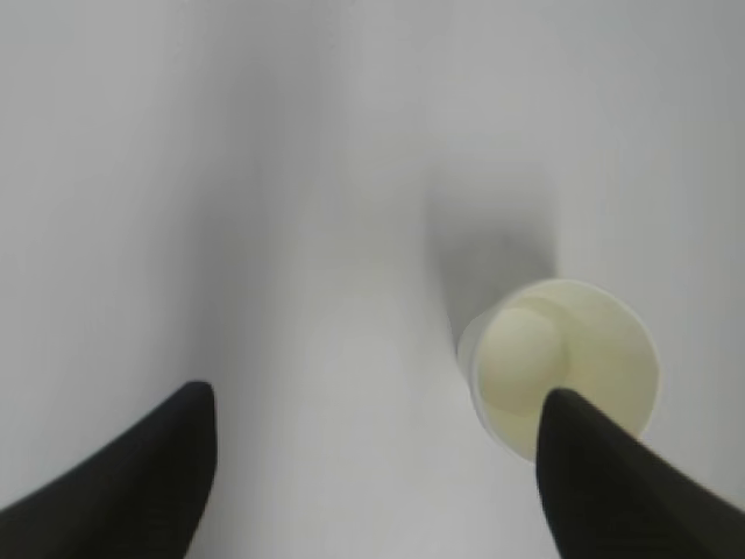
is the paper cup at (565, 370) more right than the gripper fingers Yes
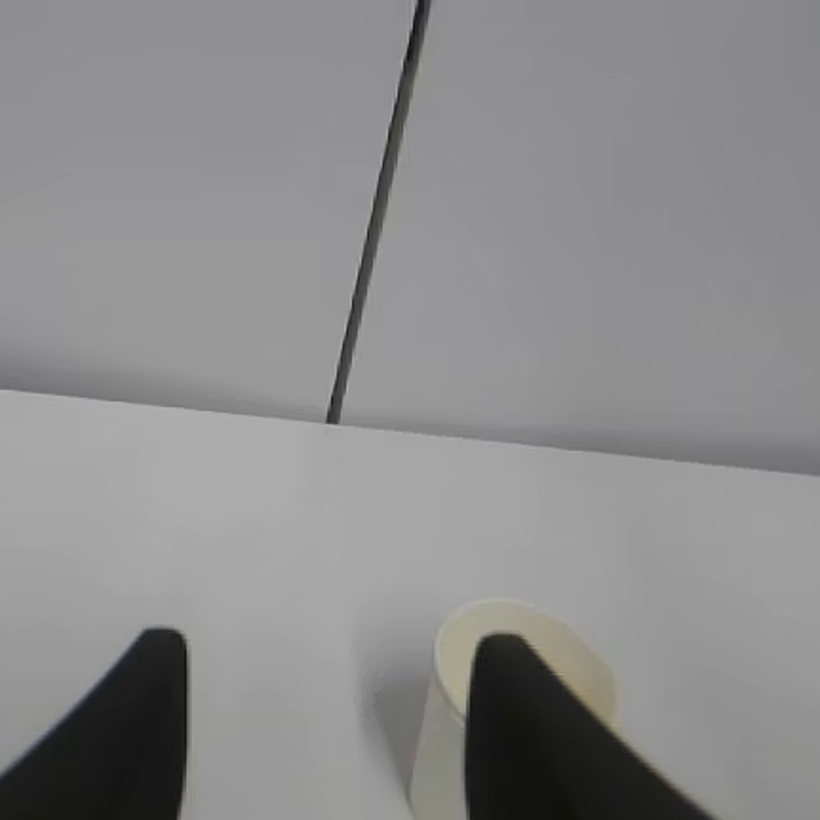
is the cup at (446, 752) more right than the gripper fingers Yes
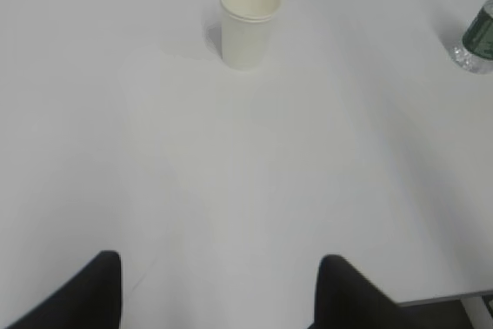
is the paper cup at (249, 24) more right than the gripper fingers Yes
